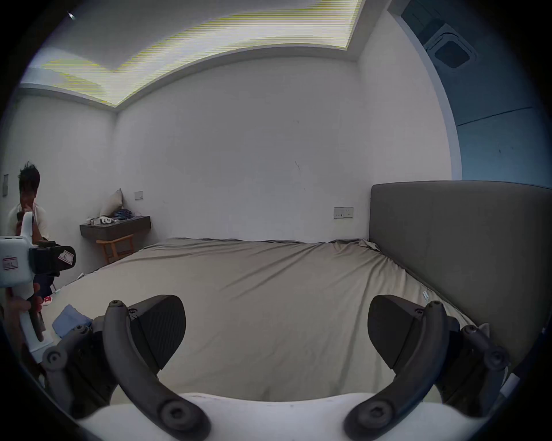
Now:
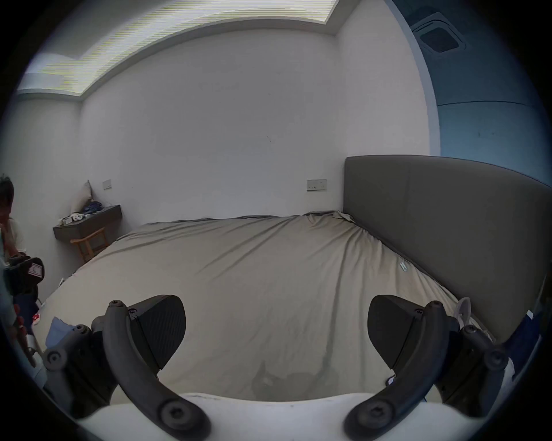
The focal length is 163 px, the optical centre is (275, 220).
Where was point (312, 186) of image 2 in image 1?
[339, 213]
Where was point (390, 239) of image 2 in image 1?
[413, 267]
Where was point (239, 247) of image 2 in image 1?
[263, 270]
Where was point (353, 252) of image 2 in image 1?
[377, 280]
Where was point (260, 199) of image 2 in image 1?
[287, 225]
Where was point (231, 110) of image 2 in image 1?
[262, 137]
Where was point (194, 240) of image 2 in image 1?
[220, 258]
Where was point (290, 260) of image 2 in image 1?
[314, 286]
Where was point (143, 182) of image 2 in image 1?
[174, 198]
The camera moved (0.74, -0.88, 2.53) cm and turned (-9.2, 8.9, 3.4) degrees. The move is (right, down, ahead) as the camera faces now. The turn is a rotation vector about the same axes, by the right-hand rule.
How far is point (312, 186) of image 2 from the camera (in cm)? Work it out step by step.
Same point in image 1: (339, 213)
Lens distortion: small
With the camera's turn undone = (339, 213) rotated by (9.2, -8.9, -3.4) degrees = (311, 184)
Shift in y = 184 - 186 = -2 px, too small to triangulate
Depth ≈ 134.3 cm
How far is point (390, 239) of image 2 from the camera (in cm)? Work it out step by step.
Same point in image 1: (413, 267)
Lens distortion: too large to triangulate
Depth ≈ 76.9 cm
